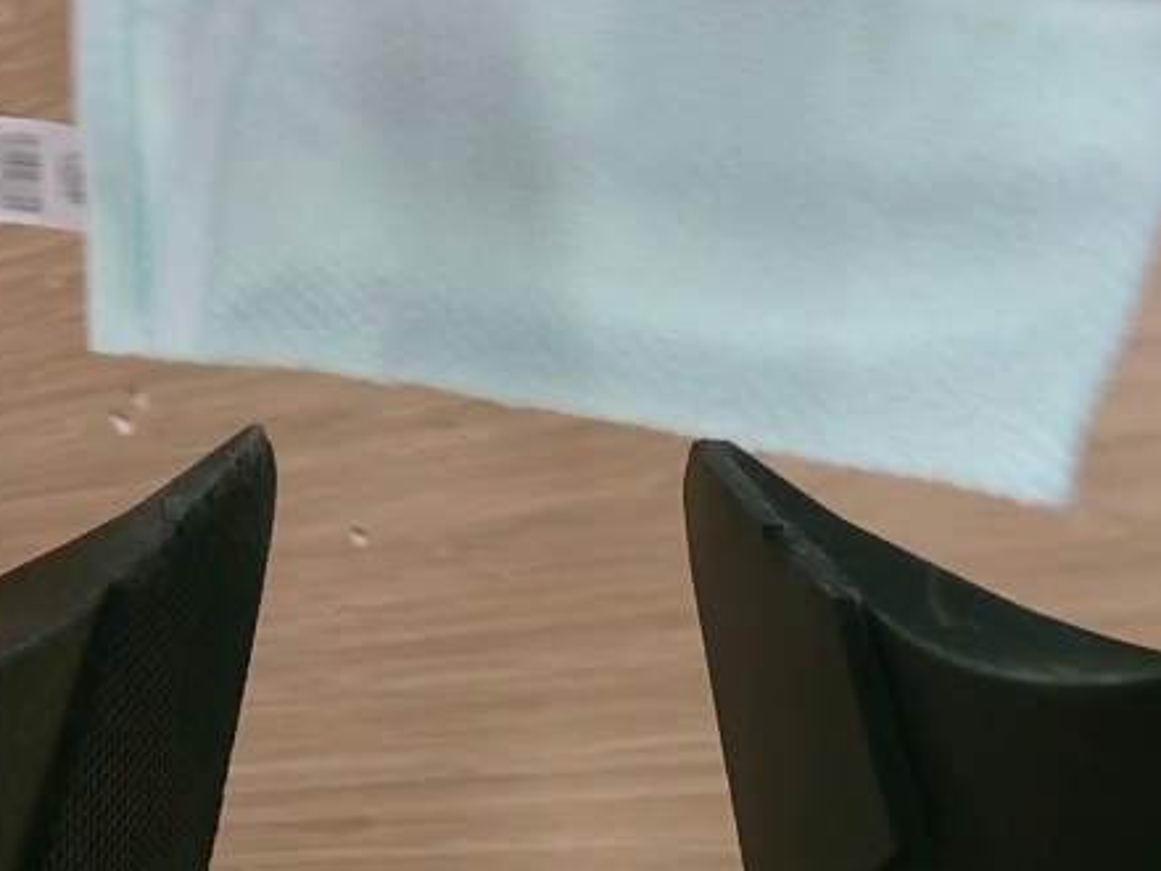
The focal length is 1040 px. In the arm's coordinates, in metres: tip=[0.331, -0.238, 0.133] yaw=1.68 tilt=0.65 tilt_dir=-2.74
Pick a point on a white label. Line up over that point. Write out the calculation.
White label: pixel (22, 167)
Spot straight below the gripper: (595, 292)
Error right in the image ≈ -0.162 m
Error up in the image ≈ 0.028 m
Image right, in the arm's axes = (cos(yaw), sin(yaw)) = (cos(1.68), sin(1.68)) = (-0.109, 0.994)
Image up, in the arm's axes = (-sin(yaw), cos(yaw)) = (-0.994, -0.109)
Move = error right × image right + error up × image up = -0.162 × (-0.109, 0.994) + 0.028 × (-0.994, -0.109) = (-0.010, -0.164) m
Goal = tip + move = (0.331, -0.238) + (-0.010, -0.164) = (0.321, -0.402) m
Distance to move = √((-0.010)² + (-0.164)²) = 0.164 m
Lined up before moving (within 0.02 m)? 0.164 ≥ 0.02, so no
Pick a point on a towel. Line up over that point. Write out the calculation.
Towel: pixel (616, 238)
Spot straight below the gripper: (595, 292)
Error right in the image ≈ 0.006 m
Error up in the image ≈ 0.013 m
Image right, in the arm's axes = (cos(yaw), sin(yaw)) = (cos(1.68), sin(1.68)) = (-0.109, 0.994)
Image up, in the arm's axes = (-sin(yaw), cos(yaw)) = (-0.994, -0.109)
Move = error right × image right + error up × image up = 0.006 × (-0.109, 0.994) + 0.013 × (-0.994, -0.109) = (-0.014, 0.005) m
Goal = tip + move = (0.331, -0.238) + (-0.014, 0.005) = (0.317, -0.233) m
Distance to move = √((-0.014)² + 0.005²) = 0.015 m
Lined up before moving (within 0.02 m)? 0.015 < 0.02, so yes
